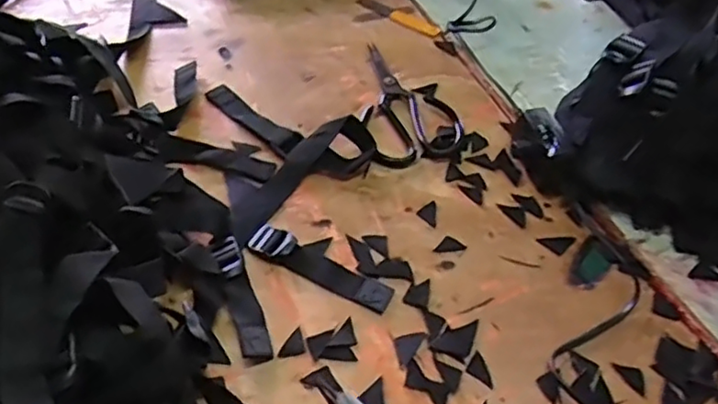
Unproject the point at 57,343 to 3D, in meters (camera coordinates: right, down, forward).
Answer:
(-0.187, 0.088, 0.407)

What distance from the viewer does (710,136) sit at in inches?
21.50

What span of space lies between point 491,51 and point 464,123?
0.305 feet

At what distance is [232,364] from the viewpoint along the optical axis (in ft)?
1.614

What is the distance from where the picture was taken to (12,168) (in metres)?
0.437

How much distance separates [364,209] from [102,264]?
0.770ft

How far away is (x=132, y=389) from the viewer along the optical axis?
1.400 ft

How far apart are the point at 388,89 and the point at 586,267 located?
0.271 metres

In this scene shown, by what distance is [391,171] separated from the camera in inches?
24.23

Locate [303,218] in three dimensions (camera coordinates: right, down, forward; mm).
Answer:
(-49, 14, 580)

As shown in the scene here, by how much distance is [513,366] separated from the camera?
50.2 centimetres

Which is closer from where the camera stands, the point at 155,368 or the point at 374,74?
the point at 155,368

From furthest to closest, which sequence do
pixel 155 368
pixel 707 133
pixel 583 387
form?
pixel 707 133, pixel 583 387, pixel 155 368

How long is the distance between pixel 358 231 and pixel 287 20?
0.307m

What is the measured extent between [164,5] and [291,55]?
16.3cm

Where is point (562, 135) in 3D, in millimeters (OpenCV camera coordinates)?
(184, -60, 587)

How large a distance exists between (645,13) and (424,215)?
0.369m

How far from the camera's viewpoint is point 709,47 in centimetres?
53.9

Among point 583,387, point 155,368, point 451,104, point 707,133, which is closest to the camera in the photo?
point 155,368

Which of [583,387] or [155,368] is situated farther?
[583,387]

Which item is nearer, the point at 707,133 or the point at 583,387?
the point at 583,387

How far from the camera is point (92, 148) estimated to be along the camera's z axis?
0.506 metres

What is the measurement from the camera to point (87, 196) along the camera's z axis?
18.65 inches
